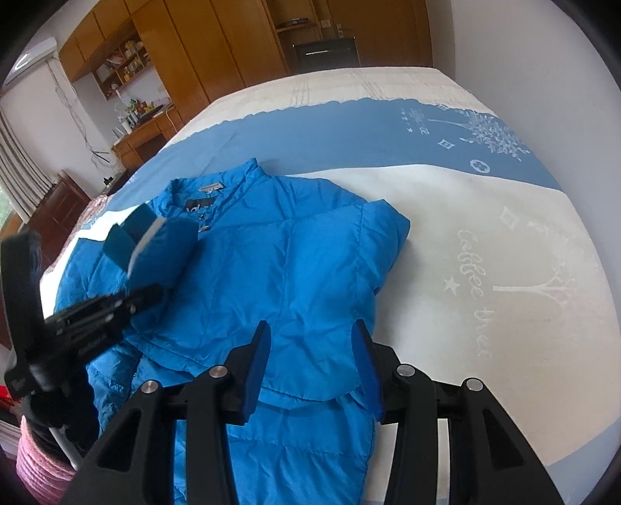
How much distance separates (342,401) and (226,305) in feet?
0.419

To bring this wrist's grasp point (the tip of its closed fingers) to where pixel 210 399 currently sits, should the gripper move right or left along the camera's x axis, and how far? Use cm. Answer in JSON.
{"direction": "left", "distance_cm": 3.2}

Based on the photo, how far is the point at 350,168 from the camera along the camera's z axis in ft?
0.999

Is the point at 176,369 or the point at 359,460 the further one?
the point at 176,369

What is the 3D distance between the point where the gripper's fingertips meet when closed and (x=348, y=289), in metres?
0.045

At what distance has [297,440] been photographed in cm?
12.8

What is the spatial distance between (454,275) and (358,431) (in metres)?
0.151

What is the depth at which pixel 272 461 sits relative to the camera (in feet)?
0.395

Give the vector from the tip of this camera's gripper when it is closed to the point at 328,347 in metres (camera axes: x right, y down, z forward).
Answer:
(0.012, 0.021, 0.030)

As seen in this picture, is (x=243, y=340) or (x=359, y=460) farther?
(x=243, y=340)

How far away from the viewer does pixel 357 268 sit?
16.7 centimetres

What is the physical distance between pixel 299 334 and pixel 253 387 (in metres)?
0.096

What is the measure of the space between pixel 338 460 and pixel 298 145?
42.1 cm

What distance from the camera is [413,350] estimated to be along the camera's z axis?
16.2cm

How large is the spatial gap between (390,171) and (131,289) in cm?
32.1

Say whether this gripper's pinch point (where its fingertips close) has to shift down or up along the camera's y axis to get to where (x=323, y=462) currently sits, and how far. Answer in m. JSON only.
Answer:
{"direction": "down", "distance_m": 0.091}

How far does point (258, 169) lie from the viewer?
12.51 inches

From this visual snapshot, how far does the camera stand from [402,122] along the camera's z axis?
1.184ft

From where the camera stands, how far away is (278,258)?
21.5 cm

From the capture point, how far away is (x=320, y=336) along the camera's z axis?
165 mm

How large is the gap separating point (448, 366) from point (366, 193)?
8.06 inches

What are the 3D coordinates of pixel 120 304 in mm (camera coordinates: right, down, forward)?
(-146, 32, 140)

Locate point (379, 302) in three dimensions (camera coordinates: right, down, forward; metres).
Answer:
(0.057, 0.032, 0.192)

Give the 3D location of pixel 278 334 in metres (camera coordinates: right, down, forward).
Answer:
(-0.025, 0.054, 0.179)

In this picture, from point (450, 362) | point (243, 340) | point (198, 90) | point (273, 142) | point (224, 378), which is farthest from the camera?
point (198, 90)

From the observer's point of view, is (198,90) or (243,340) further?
(198,90)

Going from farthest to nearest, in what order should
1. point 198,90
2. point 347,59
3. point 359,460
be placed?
point 198,90 > point 347,59 > point 359,460
